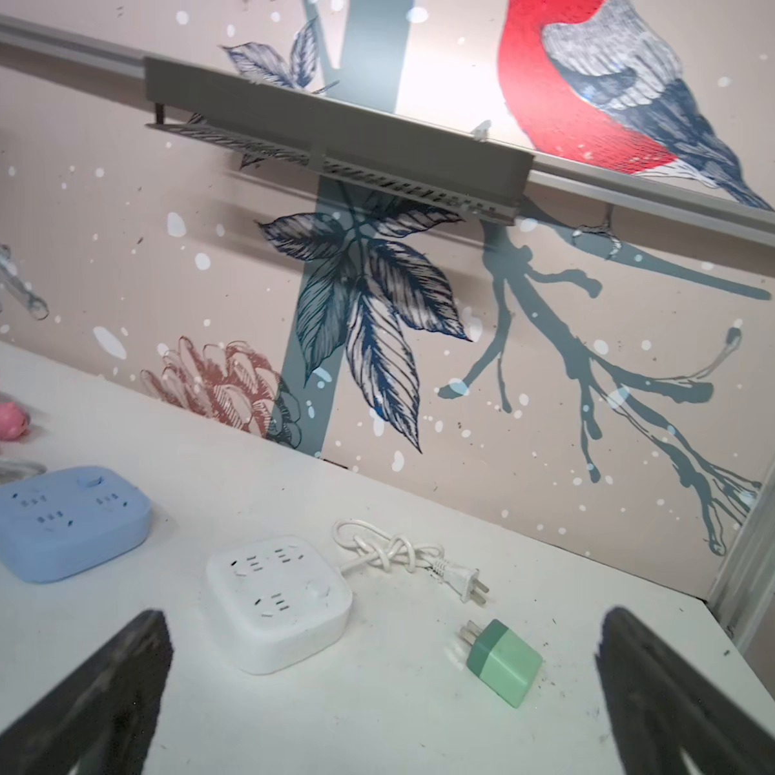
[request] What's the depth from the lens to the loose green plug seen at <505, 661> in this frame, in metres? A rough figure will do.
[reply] around 0.33 m
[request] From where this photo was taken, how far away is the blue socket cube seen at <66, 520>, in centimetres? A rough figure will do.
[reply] around 33 cm
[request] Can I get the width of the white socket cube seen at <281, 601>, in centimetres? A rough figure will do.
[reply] around 10 cm
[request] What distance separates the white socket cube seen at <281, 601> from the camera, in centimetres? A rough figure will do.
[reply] around 32 cm
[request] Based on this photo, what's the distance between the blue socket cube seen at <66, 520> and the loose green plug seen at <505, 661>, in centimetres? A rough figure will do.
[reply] around 35 cm
